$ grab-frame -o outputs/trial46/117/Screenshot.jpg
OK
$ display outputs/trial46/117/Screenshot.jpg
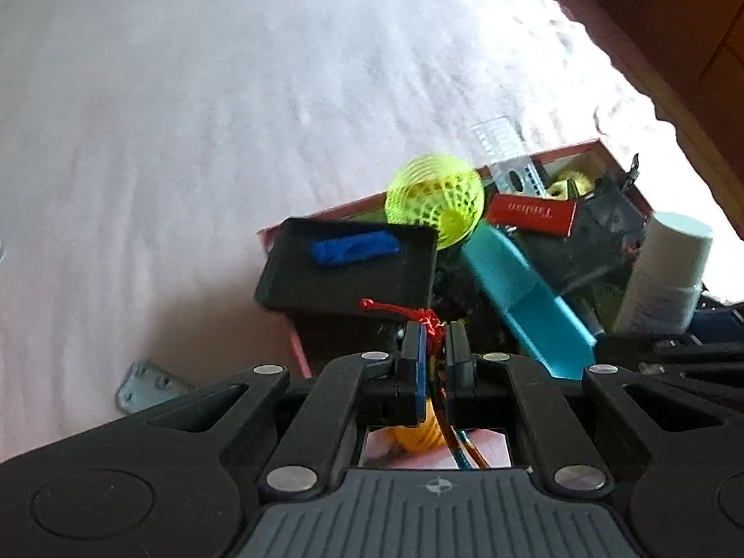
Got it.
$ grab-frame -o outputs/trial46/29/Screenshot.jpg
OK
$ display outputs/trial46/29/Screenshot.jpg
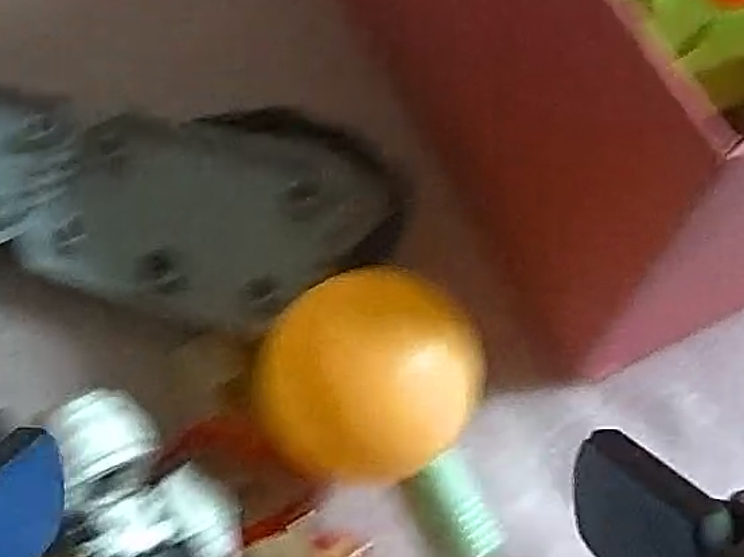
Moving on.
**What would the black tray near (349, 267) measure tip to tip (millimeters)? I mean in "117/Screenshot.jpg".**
about 98mm

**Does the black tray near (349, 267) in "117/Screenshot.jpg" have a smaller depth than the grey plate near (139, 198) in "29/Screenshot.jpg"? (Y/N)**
N

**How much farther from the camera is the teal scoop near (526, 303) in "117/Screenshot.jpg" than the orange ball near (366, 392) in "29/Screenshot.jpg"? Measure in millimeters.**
114mm

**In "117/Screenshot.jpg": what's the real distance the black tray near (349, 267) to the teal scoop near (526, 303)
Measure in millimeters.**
about 105mm

